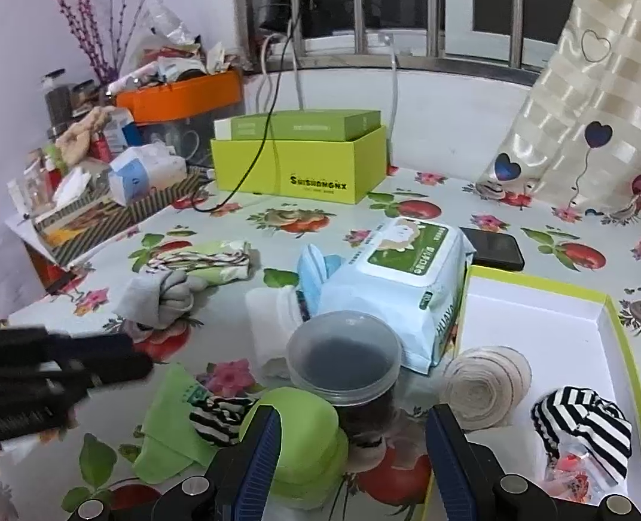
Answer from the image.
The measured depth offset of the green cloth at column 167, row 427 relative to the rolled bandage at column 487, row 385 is 5 cm.
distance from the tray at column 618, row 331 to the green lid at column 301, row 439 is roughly 29 cm
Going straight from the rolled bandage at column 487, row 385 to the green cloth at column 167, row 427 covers 22 cm.
